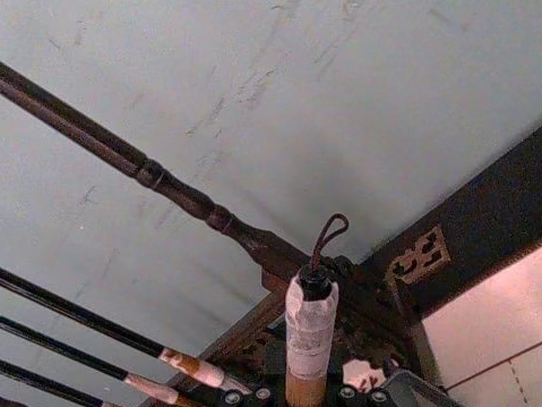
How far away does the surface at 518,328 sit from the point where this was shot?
Somewhere near 237mm.
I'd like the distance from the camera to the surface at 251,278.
Depth: 423mm.
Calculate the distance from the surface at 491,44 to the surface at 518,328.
Close to 175mm.
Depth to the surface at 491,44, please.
It's roughly 282mm from the lens.
